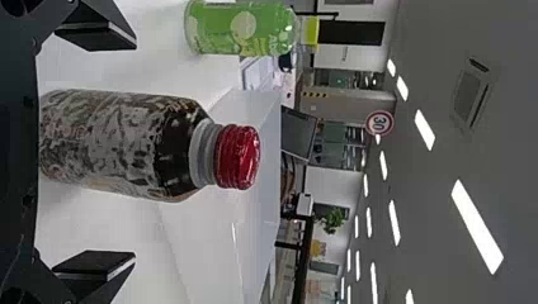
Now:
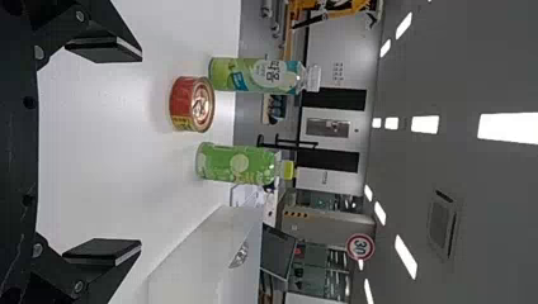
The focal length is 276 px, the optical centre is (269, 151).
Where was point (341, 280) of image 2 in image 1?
[358, 153]
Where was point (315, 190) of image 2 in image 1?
[334, 68]
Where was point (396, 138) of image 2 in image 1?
out of view
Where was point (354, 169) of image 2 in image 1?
[378, 41]
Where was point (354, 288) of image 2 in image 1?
[370, 159]
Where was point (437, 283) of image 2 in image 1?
[452, 152]
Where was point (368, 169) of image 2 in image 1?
[393, 41]
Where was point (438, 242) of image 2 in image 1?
[461, 114]
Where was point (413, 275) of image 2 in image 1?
[429, 146]
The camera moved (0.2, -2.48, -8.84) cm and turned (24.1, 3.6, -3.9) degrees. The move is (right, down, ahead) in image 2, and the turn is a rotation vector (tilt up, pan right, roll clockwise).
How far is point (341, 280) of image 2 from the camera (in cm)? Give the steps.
Match in image 1: (358, 153)
Lens distortion: small
Corrected for the turn = (358, 153) rotated by (-24.1, -3.6, 3.9) degrees = (342, 282)
Disparity in y = 282 − 280 = 2 px, too small to triangulate
Depth by eye ≈ 986.7 cm
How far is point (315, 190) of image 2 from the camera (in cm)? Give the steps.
Match in image 1: (334, 68)
Lens distortion: small
Corrected for the turn = (334, 68) rotated by (-24.1, -3.6, 3.9) degrees = (315, 191)
Disparity in y = 191 − 190 = 1 px, too small to triangulate
Depth by eye ≈ 958.1 cm
